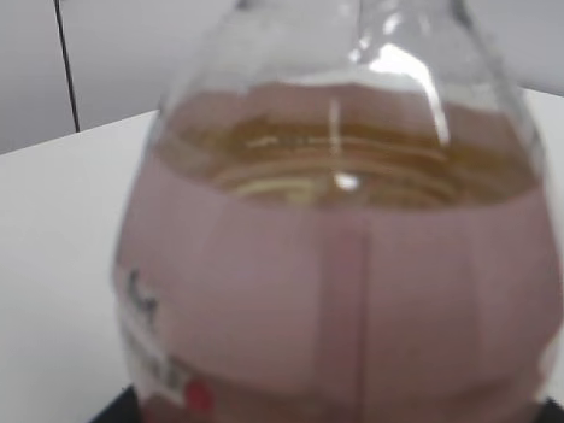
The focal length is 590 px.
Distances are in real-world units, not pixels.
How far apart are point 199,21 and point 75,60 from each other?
0.422 ft

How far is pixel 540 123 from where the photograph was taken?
0.48 meters

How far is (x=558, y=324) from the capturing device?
0.848ft

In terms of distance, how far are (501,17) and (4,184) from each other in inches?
18.01

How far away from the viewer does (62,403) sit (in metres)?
0.23

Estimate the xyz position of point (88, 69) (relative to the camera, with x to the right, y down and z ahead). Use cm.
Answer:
(-16.7, -12.3, 53.0)

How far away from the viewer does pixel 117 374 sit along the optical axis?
24.2 cm

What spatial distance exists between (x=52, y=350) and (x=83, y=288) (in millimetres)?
41

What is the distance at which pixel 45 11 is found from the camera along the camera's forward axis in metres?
0.49

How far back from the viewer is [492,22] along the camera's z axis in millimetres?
568

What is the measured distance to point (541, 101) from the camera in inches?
21.10

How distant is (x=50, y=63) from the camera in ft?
1.66

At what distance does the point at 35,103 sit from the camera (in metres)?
0.51

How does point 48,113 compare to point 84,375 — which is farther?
point 48,113

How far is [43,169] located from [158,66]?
8.88 inches

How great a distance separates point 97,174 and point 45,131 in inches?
6.58

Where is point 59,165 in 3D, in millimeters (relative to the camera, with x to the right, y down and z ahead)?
(-141, -29, 388)

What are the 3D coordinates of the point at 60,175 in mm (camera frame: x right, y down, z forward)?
(-136, -22, 377)

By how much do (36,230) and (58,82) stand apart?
234 millimetres
